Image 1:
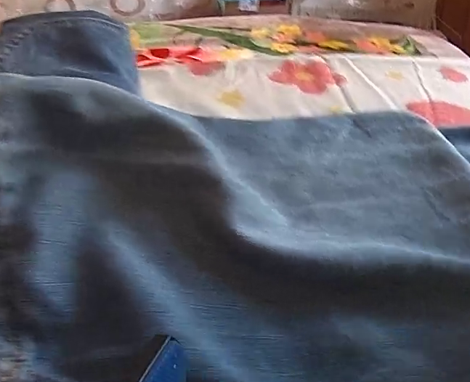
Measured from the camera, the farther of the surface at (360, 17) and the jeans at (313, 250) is the surface at (360, 17).
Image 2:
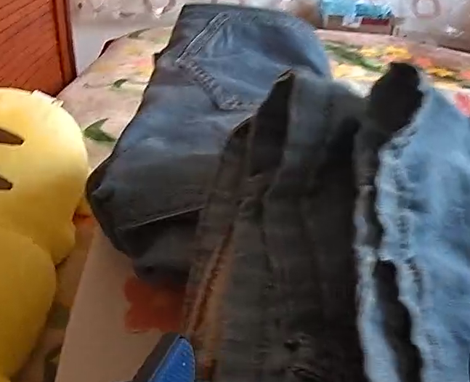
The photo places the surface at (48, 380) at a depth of 0.417 metres.
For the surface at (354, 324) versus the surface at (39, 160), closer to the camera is the surface at (354, 324).
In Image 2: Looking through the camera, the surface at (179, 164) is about 0.214 metres away.
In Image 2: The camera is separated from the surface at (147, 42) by 1.202 metres.
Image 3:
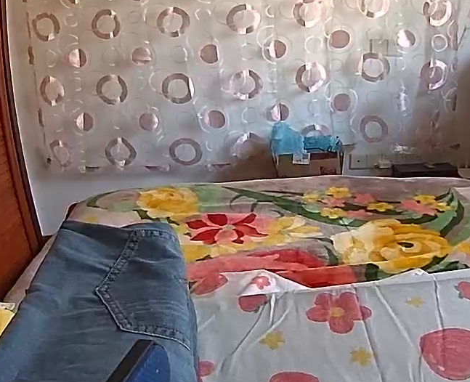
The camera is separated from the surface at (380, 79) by 1.968 metres.
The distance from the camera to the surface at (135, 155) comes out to 2.099 metres.
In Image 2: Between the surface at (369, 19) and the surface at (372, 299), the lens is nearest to the surface at (372, 299).
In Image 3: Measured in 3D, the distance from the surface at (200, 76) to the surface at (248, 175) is 0.522 metres.
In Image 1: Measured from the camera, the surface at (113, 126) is 0.194 metres away.
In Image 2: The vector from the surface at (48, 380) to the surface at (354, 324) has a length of 0.392 metres.
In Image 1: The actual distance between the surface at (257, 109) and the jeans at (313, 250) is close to 0.180 metres.
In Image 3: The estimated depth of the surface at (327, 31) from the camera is 1.906 metres.
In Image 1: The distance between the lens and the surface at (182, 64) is 0.416 metres.
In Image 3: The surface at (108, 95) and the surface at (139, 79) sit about 0.167 metres from each other.
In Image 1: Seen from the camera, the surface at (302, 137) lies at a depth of 0.257 metres.
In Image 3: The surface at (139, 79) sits 1.970 metres from the camera.
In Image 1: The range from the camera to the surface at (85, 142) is 0.192 metres.
